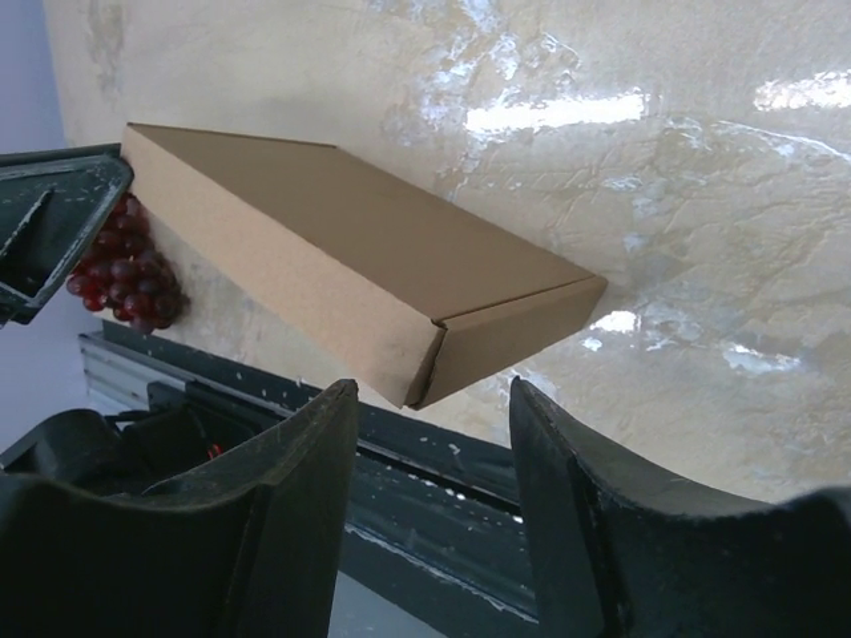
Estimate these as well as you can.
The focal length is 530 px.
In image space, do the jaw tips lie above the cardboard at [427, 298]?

no

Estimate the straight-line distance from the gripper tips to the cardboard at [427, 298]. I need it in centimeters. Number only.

2.9

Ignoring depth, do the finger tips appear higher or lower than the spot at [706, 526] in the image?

higher

